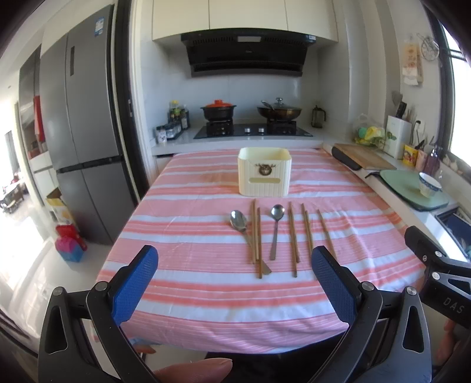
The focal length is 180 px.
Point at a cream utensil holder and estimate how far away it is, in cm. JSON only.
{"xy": [264, 168], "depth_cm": 52.4}
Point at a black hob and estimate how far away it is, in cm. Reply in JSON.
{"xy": [221, 128], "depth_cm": 116.5}
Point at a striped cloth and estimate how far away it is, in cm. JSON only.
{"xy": [205, 298], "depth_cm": 28.8}
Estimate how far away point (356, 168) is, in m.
0.651
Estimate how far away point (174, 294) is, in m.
0.293
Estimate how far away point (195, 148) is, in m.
0.981
